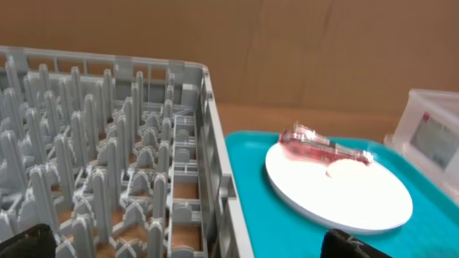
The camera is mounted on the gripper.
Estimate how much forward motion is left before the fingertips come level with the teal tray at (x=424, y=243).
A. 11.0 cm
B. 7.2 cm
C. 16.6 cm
C. 16.6 cm
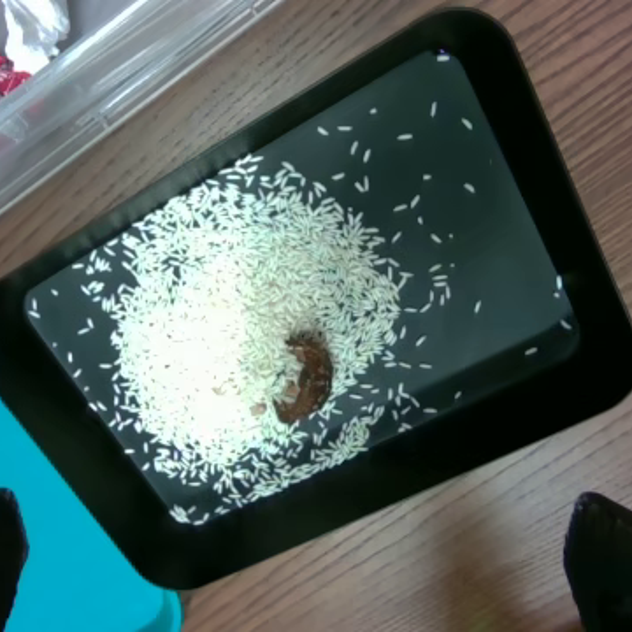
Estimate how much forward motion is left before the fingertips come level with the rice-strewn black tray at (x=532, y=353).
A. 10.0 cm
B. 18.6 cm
B. 18.6 cm
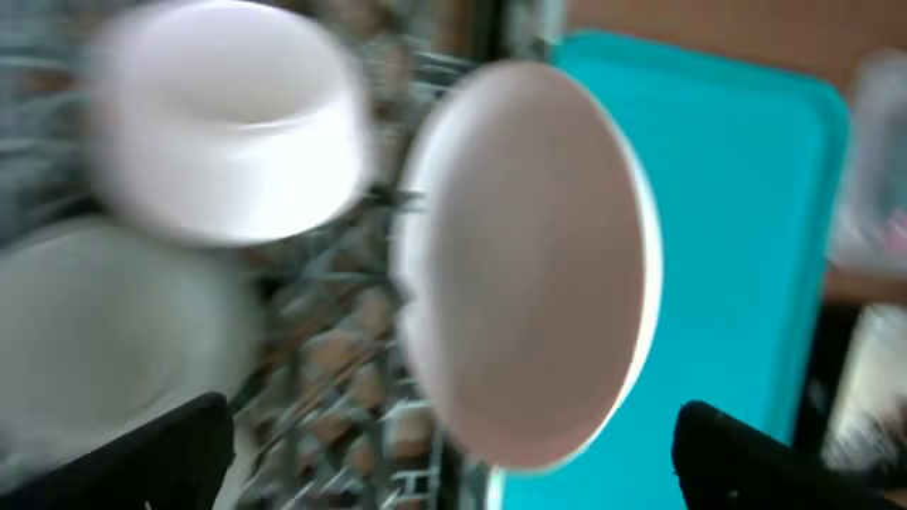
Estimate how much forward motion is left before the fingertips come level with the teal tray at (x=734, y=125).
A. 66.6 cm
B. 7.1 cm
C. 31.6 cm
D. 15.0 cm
C. 31.6 cm
